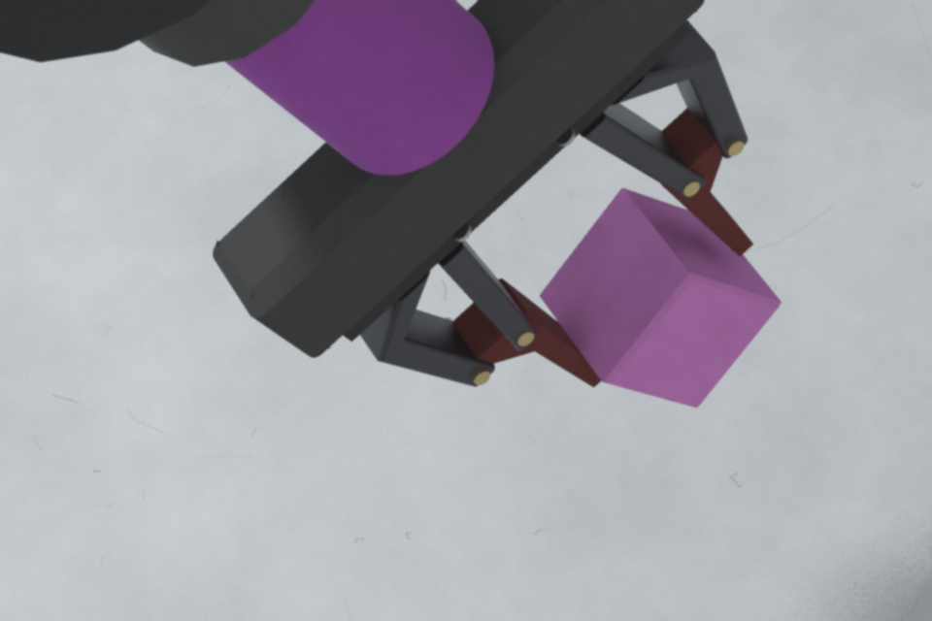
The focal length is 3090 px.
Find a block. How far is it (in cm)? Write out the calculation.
Location: (658, 300)
Endpoints: (579, 243), (731, 365)
Size in pixels = √((731 − 579)² + (365 − 243)²) = 195 px
Actual size ≈ 5.2 cm
Depth = focal length × actual size ÷ size in pixels = 3090 × 5.2 ÷ 195 = 82.4 cm
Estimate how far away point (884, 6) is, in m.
1.073
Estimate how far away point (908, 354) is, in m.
1.007
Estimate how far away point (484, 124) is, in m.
0.722
